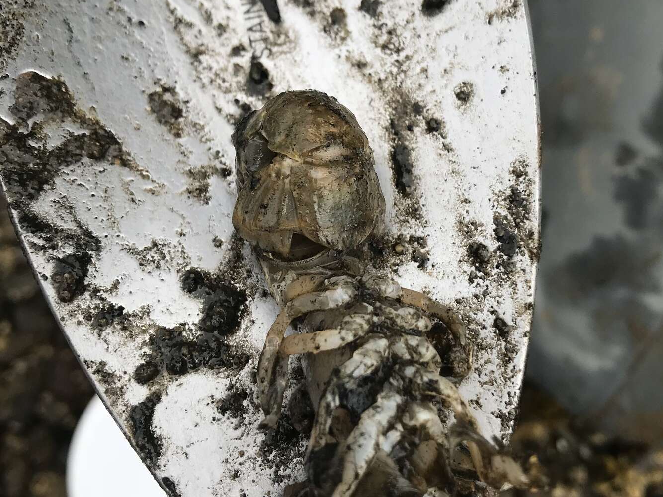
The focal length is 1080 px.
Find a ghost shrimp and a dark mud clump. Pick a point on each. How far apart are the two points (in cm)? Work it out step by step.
Ghost shrimp: pixel (366, 380), depth ≈ 15.6 cm
Dark mud clump: pixel (184, 354), depth ≈ 16.5 cm
Offset across the image ≈ 2.8 cm
Depth offset = 16.5 − 15.6 = 0.9 cm
Total distance = √(offset across the image² + depth offset²) = √(2.8² + 0.9²) = 2.9 cm
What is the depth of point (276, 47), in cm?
18.0
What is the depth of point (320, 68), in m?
0.180
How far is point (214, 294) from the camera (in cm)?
16.9
